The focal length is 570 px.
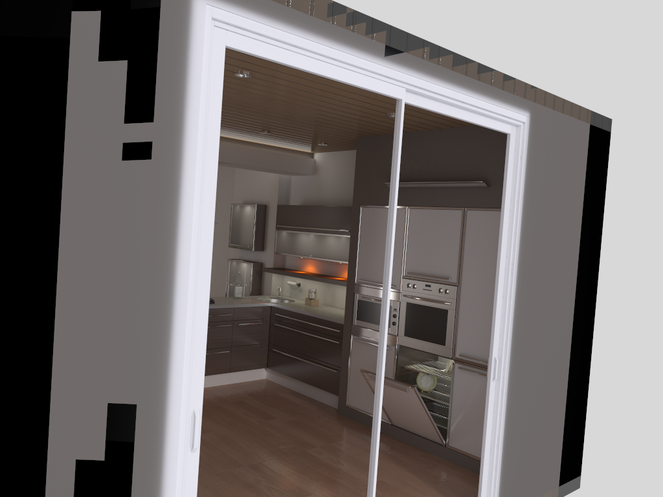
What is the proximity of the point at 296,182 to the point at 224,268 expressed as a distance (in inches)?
78.5

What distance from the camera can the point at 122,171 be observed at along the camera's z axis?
6.42ft

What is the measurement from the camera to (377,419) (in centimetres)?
296

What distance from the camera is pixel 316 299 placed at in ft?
22.4

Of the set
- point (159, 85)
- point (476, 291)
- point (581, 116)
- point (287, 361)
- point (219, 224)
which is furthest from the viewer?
point (219, 224)

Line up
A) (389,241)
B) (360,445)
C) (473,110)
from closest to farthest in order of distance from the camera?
(389,241)
(473,110)
(360,445)

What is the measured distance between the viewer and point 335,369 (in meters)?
5.73

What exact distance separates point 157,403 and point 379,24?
76.4 inches

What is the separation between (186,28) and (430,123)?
285 centimetres

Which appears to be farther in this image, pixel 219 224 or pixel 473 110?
pixel 219 224

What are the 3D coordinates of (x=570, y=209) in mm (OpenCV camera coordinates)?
(1700, -279, 4090)

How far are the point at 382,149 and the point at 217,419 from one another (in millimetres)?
2888

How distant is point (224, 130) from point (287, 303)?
6.97ft

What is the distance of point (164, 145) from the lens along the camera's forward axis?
205 cm

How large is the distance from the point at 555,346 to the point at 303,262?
3.58 metres

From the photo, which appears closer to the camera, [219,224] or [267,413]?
[267,413]

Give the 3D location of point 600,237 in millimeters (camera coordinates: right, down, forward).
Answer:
(2085, -88, 4449)

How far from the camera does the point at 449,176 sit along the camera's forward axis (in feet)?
15.4

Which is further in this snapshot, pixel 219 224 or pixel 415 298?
pixel 219 224

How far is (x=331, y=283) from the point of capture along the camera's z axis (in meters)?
6.21

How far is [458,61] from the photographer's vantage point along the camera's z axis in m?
3.12

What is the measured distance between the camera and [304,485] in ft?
13.2

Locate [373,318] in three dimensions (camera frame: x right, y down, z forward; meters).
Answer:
(0.39, 0.64, 5.30)
